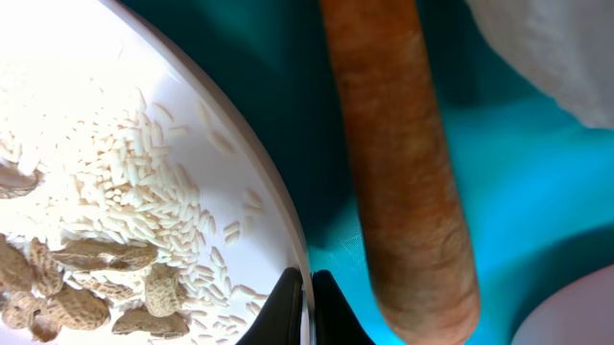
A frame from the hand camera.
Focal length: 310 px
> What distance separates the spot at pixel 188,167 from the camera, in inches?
3.4 in
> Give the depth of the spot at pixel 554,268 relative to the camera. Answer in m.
0.092 m
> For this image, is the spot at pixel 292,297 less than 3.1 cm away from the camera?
nope
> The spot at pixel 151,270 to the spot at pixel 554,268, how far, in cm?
12.6 cm
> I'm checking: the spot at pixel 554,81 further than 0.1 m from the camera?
nope
